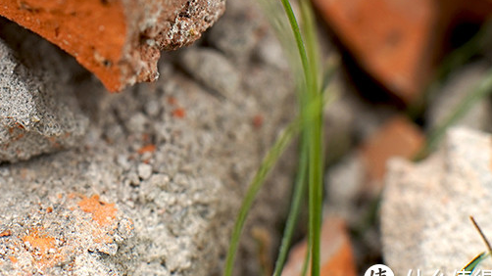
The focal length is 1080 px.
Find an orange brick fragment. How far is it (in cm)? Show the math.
Position in the image: (390, 147)
Edges: (366, 170), (414, 123)
Span in pixels = sqrt((414 - 366)**2 + (170 - 123)**2) = 67 px
Physical span ~ 1.9 cm
Distance = focal length * physical span / span in pixels = 1080 * 1.9 / 67 = 30.6 cm
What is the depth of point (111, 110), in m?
0.237
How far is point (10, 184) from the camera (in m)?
0.220
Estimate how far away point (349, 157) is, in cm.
31.5
